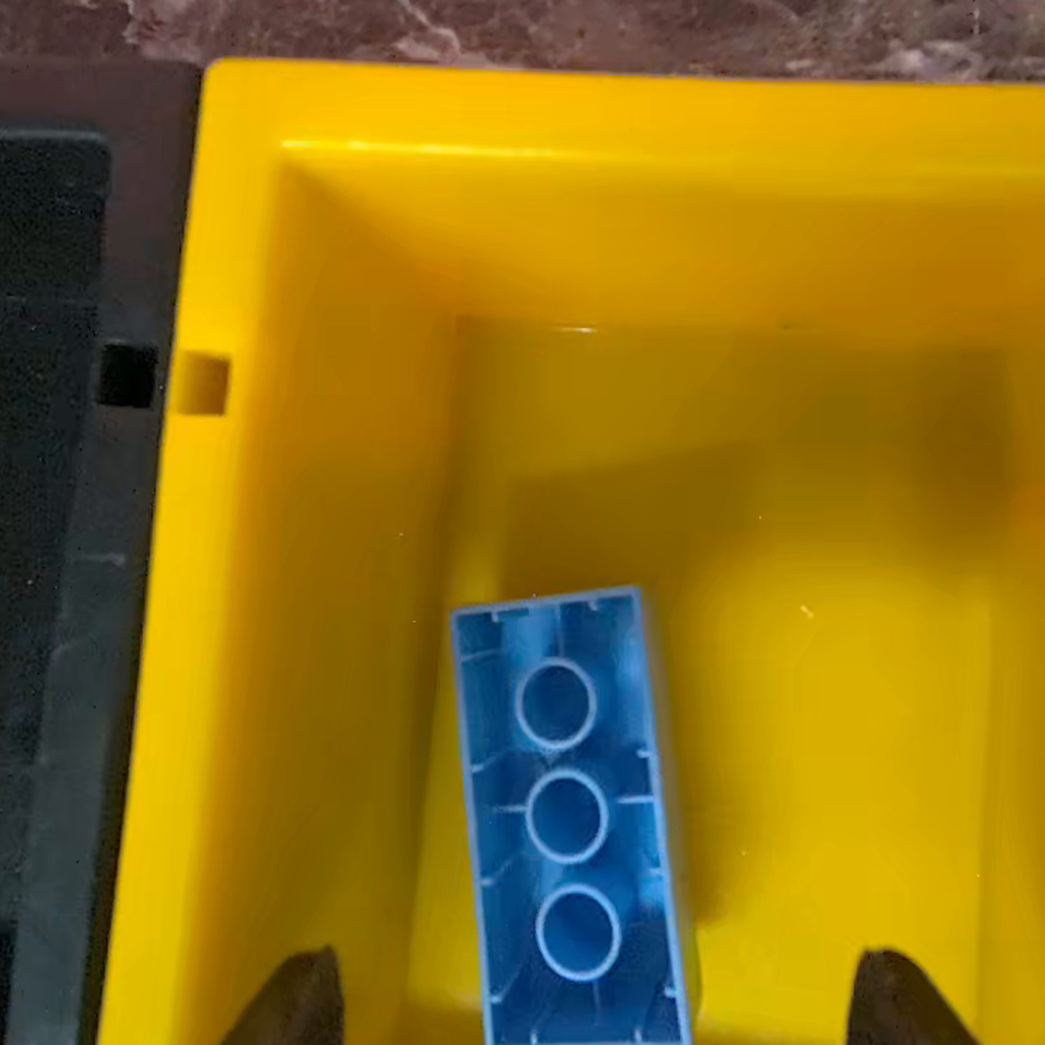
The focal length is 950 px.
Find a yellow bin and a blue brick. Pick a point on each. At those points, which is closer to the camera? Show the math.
Yellow bin: at (894, 374), depth ≈ 16.8 cm
Blue brick: at (591, 986), depth ≈ 13.5 cm
Depths: 13.5 < 16.8
Closer to the camera: blue brick
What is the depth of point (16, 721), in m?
0.186
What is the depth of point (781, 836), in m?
0.165
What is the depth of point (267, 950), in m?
0.115
